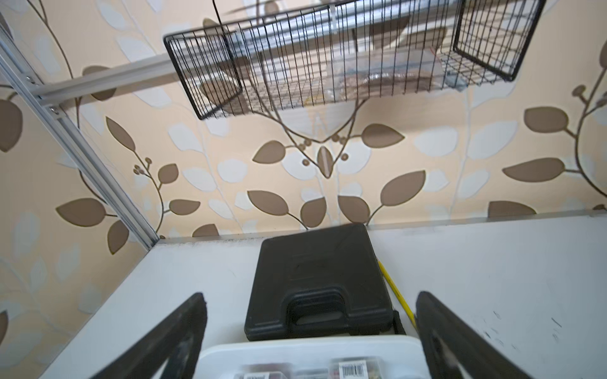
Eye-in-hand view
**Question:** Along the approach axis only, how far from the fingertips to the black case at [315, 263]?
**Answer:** 0.231 meters

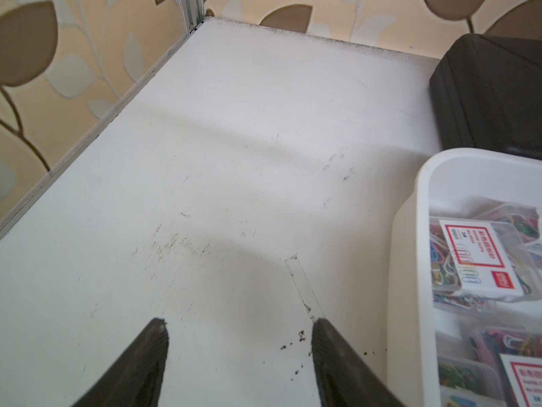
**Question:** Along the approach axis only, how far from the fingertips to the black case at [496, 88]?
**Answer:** 0.189 meters

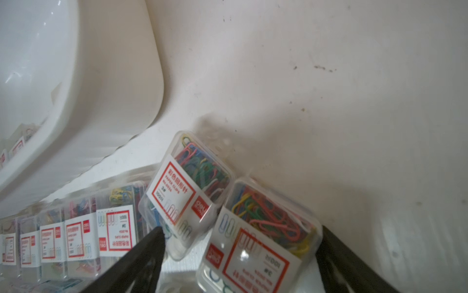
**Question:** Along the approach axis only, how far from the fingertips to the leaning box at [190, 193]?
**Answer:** 0.016 meters

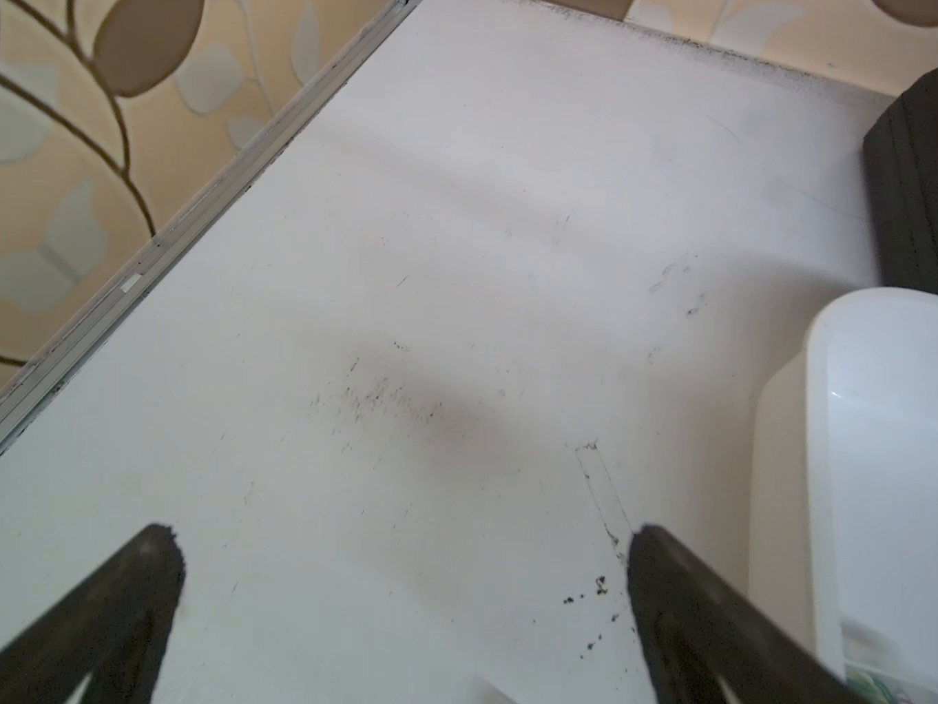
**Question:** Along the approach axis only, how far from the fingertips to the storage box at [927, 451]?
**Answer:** 0.114 meters

